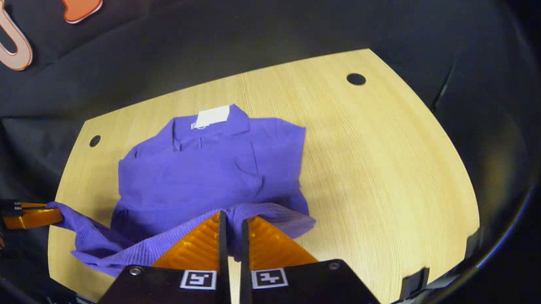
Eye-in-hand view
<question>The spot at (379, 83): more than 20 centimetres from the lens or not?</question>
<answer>yep</answer>
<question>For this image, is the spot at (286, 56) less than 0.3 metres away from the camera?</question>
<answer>nope</answer>
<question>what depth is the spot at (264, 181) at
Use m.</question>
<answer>0.37 metres from the camera.</answer>
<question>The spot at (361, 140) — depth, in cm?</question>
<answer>Roughly 42 centimetres from the viewpoint.</answer>
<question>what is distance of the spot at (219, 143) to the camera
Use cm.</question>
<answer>44 centimetres or so.</answer>
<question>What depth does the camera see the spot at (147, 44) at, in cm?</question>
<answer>Close to 38 centimetres.</answer>
